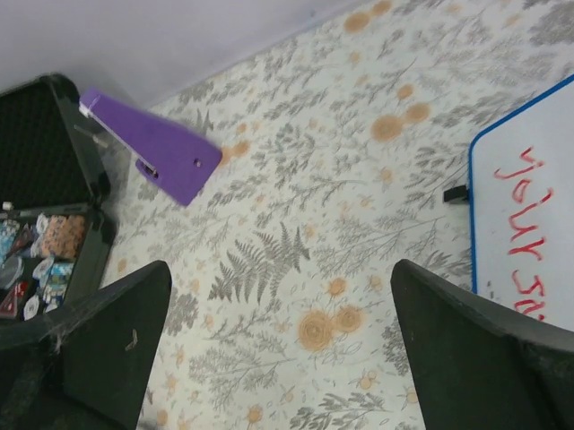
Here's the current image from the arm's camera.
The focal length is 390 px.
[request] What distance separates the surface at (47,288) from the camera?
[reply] 596 mm
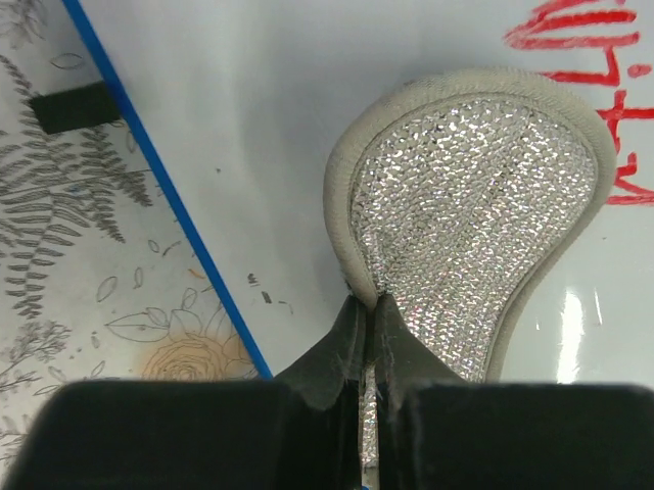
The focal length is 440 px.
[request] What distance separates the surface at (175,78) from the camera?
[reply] 161 mm
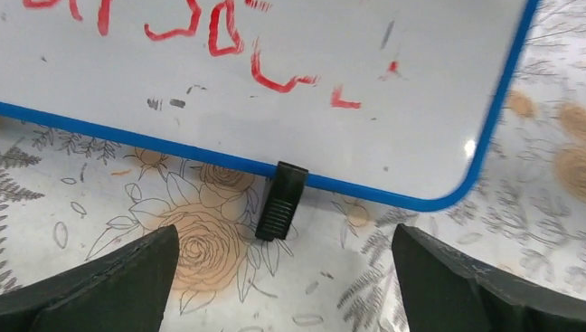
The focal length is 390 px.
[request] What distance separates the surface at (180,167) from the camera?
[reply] 187 mm
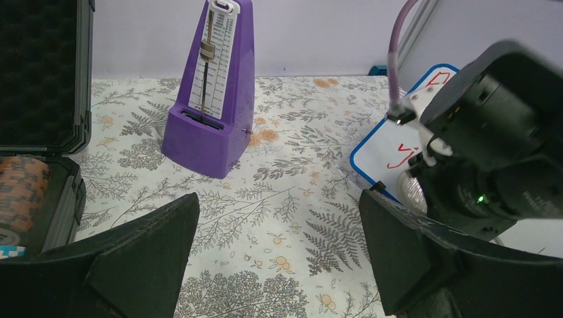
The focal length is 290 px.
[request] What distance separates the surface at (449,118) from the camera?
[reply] 176 mm
